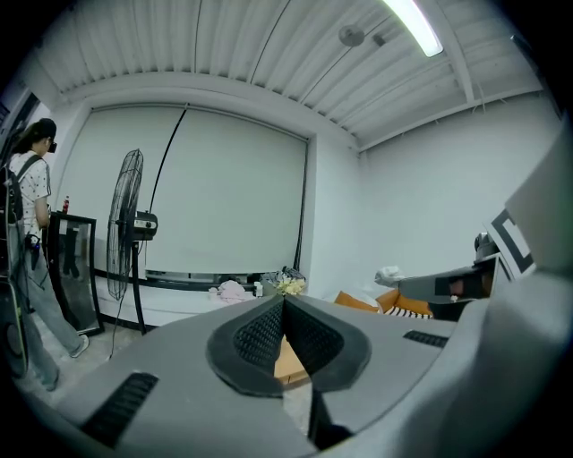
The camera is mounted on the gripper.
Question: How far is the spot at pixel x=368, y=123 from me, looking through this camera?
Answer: 149 cm.

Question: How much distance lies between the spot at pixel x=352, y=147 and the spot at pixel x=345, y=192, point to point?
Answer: 87 cm.

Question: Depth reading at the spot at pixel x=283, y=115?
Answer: 131 cm.

